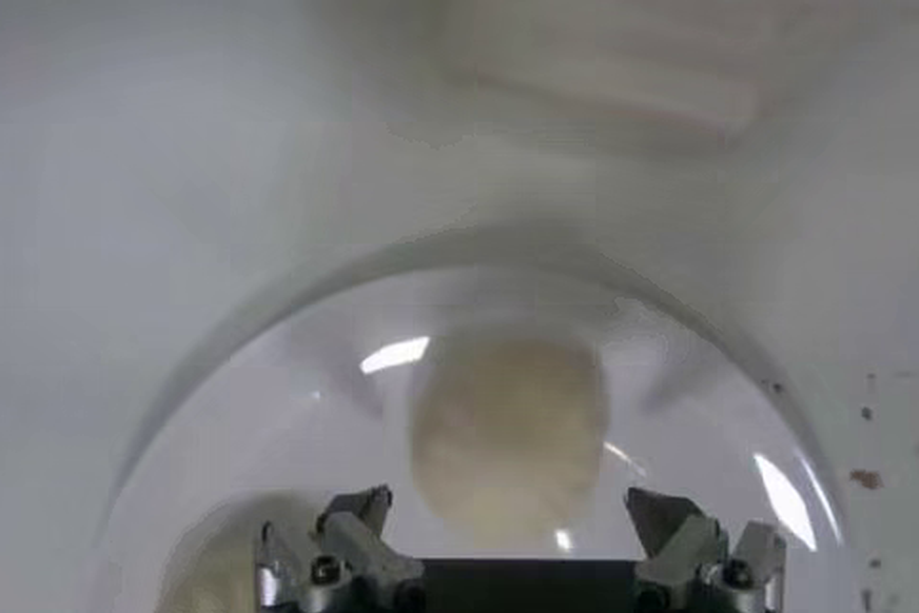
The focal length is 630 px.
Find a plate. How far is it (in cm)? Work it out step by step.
Pixel: (293, 421)
Endpoints: (125, 484), (820, 482)
Span in the image = sqrt((820 - 125)**2 + (484 - 482)**2) = 695 px
Actual span ~ 28.8 cm
Depth = focal length * actual span / span in the image = 630 * 28.8 / 695 = 26.1 cm
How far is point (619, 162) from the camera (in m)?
0.291
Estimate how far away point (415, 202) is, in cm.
28.4
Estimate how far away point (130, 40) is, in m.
0.281
